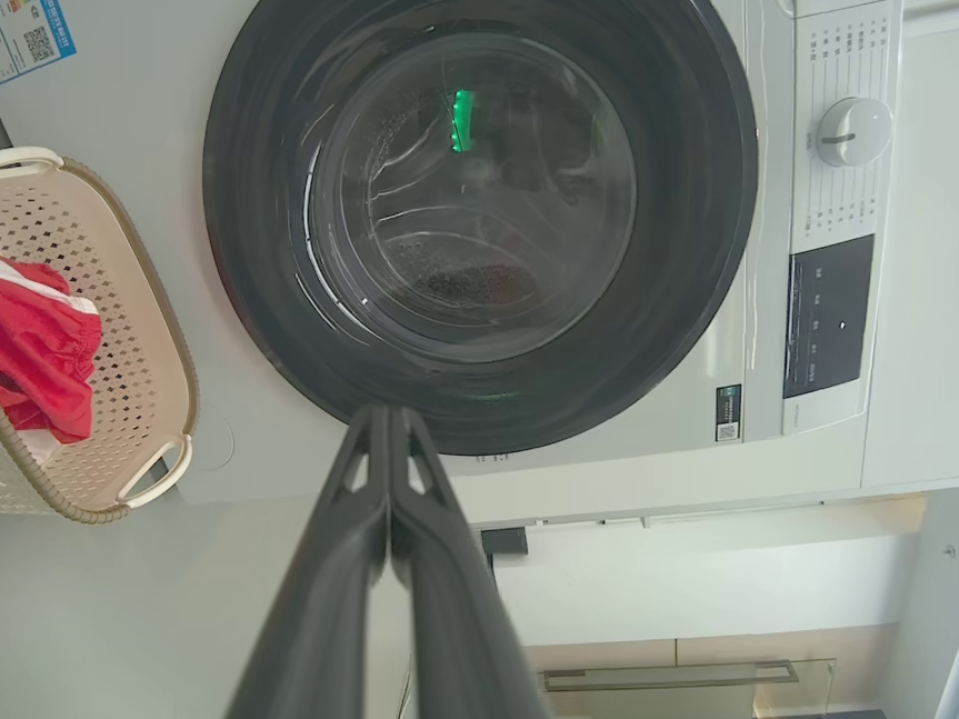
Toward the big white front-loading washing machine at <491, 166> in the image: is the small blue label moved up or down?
Down.
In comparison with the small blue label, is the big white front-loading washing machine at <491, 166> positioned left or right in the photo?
Right.
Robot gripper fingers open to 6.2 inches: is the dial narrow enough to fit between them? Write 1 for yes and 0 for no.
1
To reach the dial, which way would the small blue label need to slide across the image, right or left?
Right.
